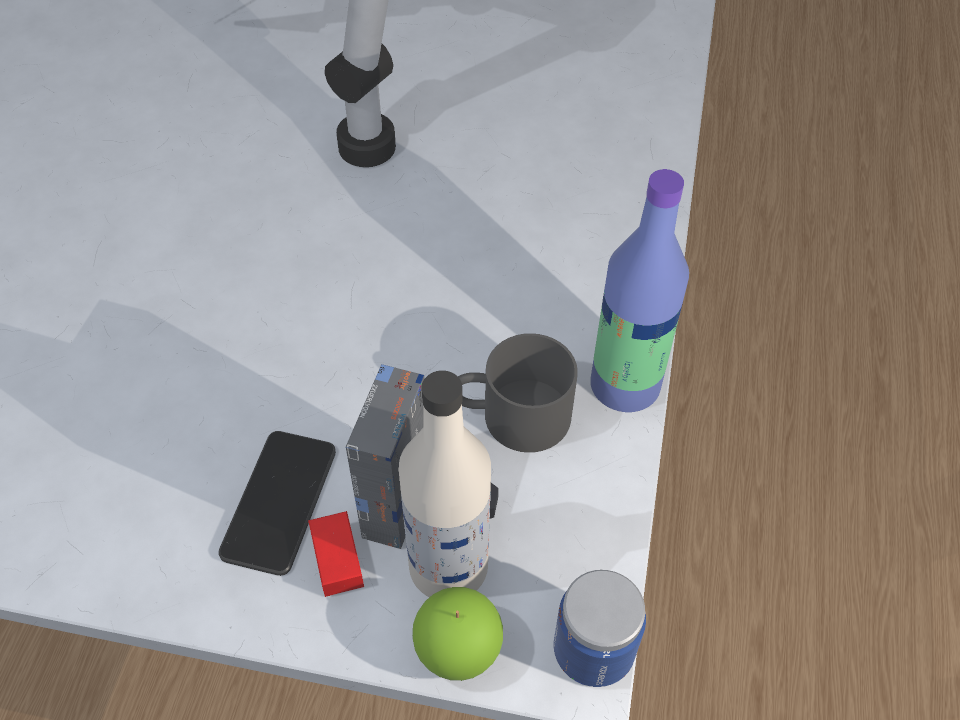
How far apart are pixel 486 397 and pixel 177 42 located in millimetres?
752

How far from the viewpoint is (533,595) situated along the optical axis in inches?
40.36

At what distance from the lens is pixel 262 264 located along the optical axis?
4.146 feet

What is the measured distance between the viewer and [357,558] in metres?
1.016

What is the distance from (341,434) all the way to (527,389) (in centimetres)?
20.2

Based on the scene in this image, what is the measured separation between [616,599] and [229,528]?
15.16 inches

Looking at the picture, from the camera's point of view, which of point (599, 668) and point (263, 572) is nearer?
point (599, 668)

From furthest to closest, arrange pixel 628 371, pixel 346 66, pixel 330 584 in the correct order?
pixel 346 66 > pixel 628 371 > pixel 330 584

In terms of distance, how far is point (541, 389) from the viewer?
115.8 centimetres

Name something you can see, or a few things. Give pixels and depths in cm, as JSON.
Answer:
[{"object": "mug", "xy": [530, 383], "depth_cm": 116.3}, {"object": "jar", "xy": [599, 628], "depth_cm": 90.5}]

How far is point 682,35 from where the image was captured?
4.973 ft

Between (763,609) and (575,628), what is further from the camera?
(763,609)

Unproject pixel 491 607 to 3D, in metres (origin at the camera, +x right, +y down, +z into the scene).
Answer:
(0.010, 0.217, 0.954)

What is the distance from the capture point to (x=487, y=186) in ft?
4.398

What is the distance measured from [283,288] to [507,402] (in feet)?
1.106

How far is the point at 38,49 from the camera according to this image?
148.8 centimetres

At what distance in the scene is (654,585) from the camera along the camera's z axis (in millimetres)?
1952

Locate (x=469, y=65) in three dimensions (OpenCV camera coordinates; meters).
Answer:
(-0.014, -0.400, 1.475)
